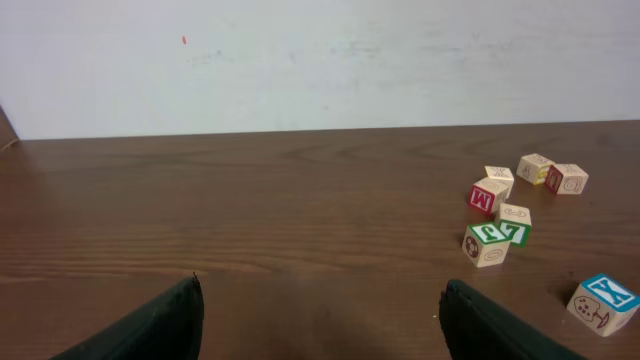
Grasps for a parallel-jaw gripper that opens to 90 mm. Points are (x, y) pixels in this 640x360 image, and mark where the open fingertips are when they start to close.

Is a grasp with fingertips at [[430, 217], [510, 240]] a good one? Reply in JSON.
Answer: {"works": false, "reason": "slips"}

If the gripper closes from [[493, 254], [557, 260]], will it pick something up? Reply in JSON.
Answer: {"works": false, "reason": "finger_hits_object"}

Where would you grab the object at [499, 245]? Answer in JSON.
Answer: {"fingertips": [[440, 239], [529, 264]]}

